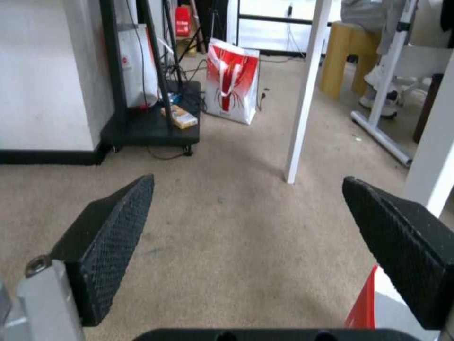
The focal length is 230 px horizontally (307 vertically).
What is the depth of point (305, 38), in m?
2.73
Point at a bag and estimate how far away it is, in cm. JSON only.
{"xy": [232, 74], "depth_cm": 123.9}
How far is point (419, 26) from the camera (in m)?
1.56
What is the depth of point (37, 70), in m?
0.78
